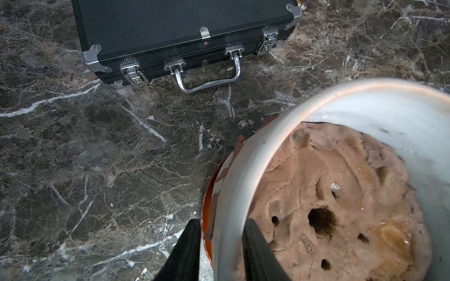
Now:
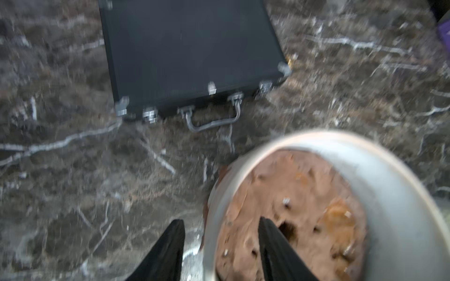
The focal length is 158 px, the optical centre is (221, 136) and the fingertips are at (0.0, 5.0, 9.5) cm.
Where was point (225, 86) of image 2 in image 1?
[221, 33]
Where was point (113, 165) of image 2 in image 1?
[90, 134]
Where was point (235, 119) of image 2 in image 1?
[235, 77]
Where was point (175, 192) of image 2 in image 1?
[167, 163]
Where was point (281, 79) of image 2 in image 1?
[289, 27]
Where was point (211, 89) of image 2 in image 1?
[205, 36]
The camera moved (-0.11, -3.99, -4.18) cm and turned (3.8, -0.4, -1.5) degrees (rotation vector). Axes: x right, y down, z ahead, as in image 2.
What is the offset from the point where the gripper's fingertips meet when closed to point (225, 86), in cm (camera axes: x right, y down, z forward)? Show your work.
Same point in image 1: (221, 33)
Lens distortion: small
Corrected for the turn = (221, 33) rotated by (-3.8, 0.4, 1.5) degrees = (225, 47)
Parallax in y = 47 - 86 = -39 px
Pixels from centre = 47 - 136 = -89 px
Depth = (focal length · move down - pixels from centre · move ahead) / parallax = (158 · (-3.99) - (-89) · (-4.18)) / (-39) = (-630.42 - 372.02) / (-39) = -1002.44 / (-39) = 25.7 cm
Right of the camera ≈ 0.7 cm
Down from the camera ≈ -7.5 cm
From the fingertips = (right, down, depth) - fingertips = (0.7, -7.5, 25.7) - (0.0, 5.0, 9.5) = (0.7, -12.5, 16.2) cm
Would the fingertips close on that exact spot? no
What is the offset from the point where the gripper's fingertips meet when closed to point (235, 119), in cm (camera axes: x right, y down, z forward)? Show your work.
Same point in image 1: (235, 77)
Lens distortion: small, but non-square pixels can throw off triangulation
Estimated depth ≈ 30.1 cm
Right of the camera ≈ 2.8 cm
Down from the camera ≈ -3.1 cm
From the fingertips = (right, down, depth) - fingertips = (2.8, -3.1, 30.1) - (0.0, 5.0, 9.5) = (2.8, -8.1, 20.6) cm
Would the fingertips close on that exact spot? no
